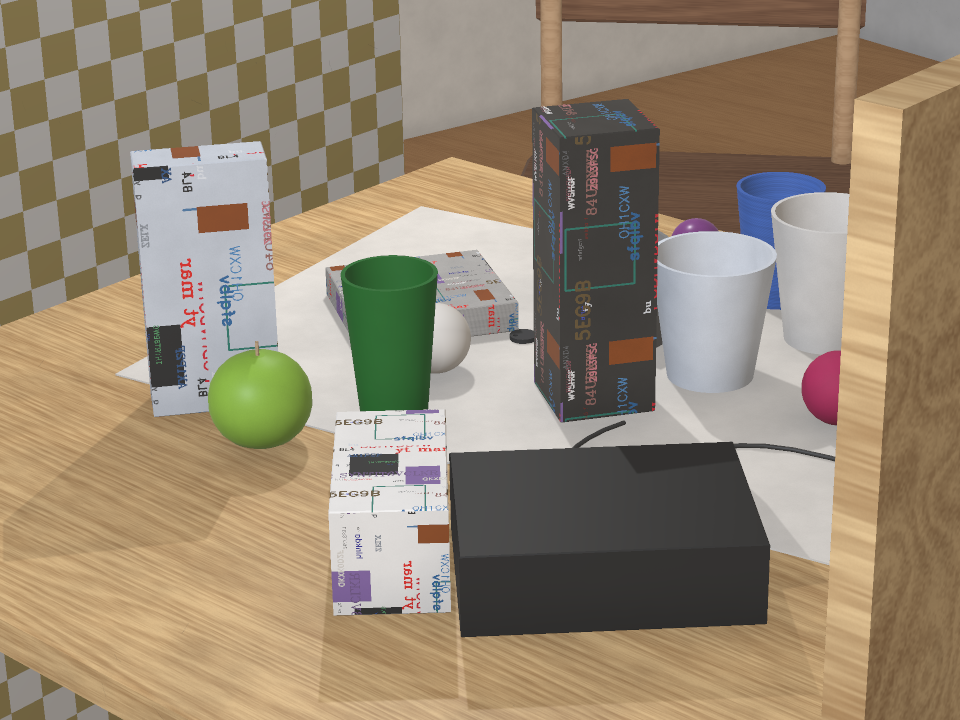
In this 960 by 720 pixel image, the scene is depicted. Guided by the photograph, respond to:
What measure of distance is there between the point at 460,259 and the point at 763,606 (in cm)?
56.4

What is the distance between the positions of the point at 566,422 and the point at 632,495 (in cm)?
22.5

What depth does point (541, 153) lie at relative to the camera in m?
1.53

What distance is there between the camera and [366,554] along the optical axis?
4.300 ft

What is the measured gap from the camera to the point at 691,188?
9.187 ft

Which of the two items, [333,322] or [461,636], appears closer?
[461,636]

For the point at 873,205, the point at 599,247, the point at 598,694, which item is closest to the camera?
the point at 873,205

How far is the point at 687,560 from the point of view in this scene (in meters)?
1.29

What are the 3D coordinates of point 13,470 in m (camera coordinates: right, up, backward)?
(-0.318, -0.075, -1.512)

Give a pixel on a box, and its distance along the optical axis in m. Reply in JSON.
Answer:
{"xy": [595, 258], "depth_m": 1.518}

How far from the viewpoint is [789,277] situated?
5.402 ft

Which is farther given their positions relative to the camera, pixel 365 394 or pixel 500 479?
pixel 365 394

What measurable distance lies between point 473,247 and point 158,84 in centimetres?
30.5

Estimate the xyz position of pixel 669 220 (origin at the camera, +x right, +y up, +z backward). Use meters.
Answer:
(0.165, 0.121, -1.933)

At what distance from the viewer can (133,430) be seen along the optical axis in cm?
156.6

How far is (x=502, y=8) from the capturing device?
4497mm

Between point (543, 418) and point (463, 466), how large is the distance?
0.20 metres

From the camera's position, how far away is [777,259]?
1.66m
